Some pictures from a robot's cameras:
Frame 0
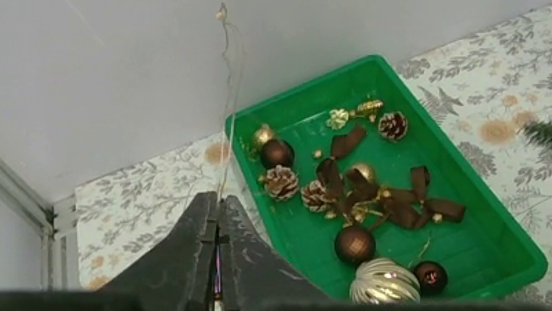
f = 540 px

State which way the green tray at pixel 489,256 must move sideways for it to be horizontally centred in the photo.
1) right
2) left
2

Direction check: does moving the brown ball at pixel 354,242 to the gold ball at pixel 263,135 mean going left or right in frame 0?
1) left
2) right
1

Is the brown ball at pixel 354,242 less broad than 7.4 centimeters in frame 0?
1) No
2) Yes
2

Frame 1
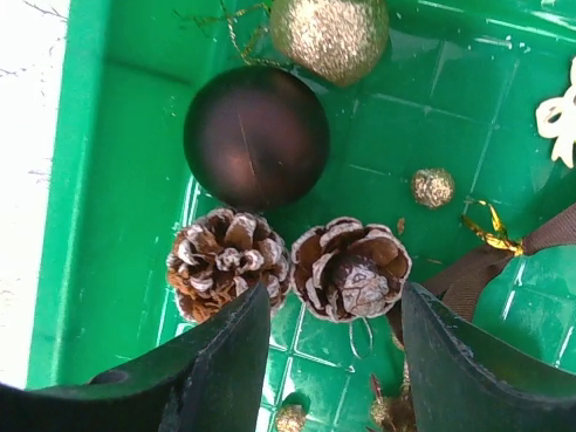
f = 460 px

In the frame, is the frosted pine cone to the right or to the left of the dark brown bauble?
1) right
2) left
1

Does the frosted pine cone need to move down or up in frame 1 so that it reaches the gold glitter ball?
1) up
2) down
1

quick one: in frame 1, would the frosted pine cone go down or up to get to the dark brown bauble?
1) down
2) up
2

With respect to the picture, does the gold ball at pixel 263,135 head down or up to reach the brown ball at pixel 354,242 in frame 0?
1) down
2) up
1

